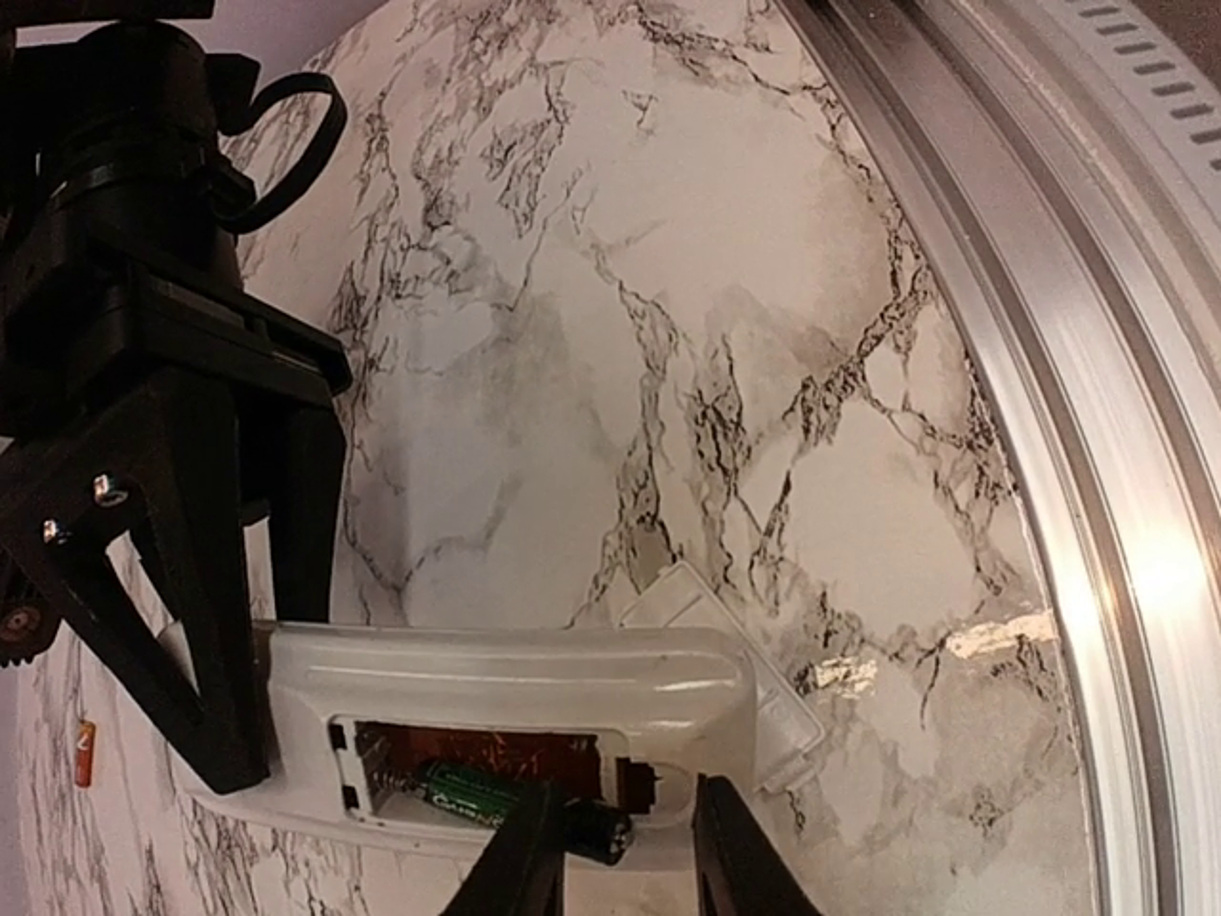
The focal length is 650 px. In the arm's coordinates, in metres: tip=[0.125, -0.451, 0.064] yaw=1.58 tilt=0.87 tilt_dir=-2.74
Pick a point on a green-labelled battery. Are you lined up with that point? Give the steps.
Green-labelled battery: at (468, 792)
Where the gripper would land if lowered vertically: (645, 801)
Error right in the image ≈ -0.032 m
Error up in the image ≈ -0.001 m
Image right, in the arm's axes = (cos(yaw), sin(yaw)) = (cos(1.58), sin(1.58)) = (-0.009, 1.000)
Image up, in the arm's axes = (-sin(yaw), cos(yaw)) = (-1.000, -0.009)
Move = error right · image right + error up · image up = -0.032 · (-0.009, 1.000) + (-0.001) · (-1.000, -0.009) = (0.001, -0.032) m
Goal = tip + move = (0.125, -0.451) + (0.001, -0.032) = (0.126, -0.483) m
Distance to move = √(0.001² + (-0.032)²) = 0.032 m
Lined up (within 0.02 m)? 0.032 ≥ 0.02, so no
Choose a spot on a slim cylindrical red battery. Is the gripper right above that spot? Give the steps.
Slim cylindrical red battery: at (86, 735)
Where the gripper would land if lowered vertically: (645, 801)
Error right in the image ≈ -0.382 m
Error up in the image ≈ -0.029 m, after correcting for the viewing angle (in raw pixels, the point is above the landing spot)
Image right, in the arm's axes = (cos(yaw), sin(yaw)) = (cos(1.58), sin(1.58)) = (-0.009, 1.000)
Image up, in the arm's axes = (-sin(yaw), cos(yaw)) = (-1.000, -0.009)
Move = error right · image right + error up · image up = -0.382 · (-0.009, 1.000) + (-0.029) · (-1.000, -0.009) = (0.032, -0.382) m
Goal = tip + move = (0.125, -0.451) + (0.032, -0.382) = (0.157, -0.833) m
Distance to move = √(0.032² + (-0.382)²) = 0.383 m
Lined up (within 0.02 m)? 0.383 ≥ 0.02, so no
